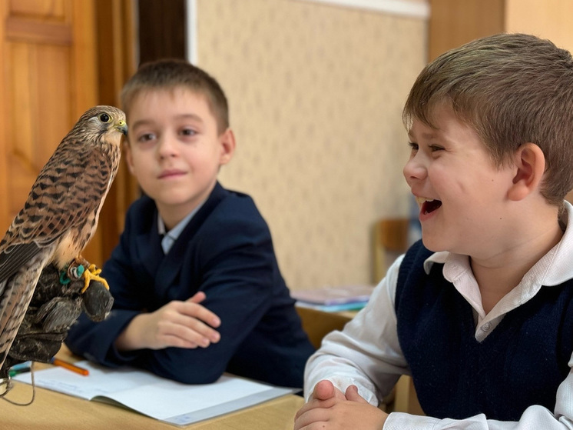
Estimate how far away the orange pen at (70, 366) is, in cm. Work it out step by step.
Opposite edges: (51, 360), (89, 373)
Actual size across the view: about 4.5 cm
Size in pixels = sqrt((89 - 51)^2 + (373 - 360)^2) = 40 px
Focal length: about 1260 px
Depth = focal length * actual size / size in pixels = 1260 * 4.5 / 40 = 141.8 cm
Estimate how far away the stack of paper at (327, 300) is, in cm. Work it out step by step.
Opposite edges: (292, 296), (372, 292)
Actual size across the view: about 12.5 cm
Size in pixels = sqrt((372 - 292)^2 + (296 - 292)^2) = 80 px
Depth = focal length * actual size / size in pixels = 1260 * 12.5 / 80 = 196.9 cm
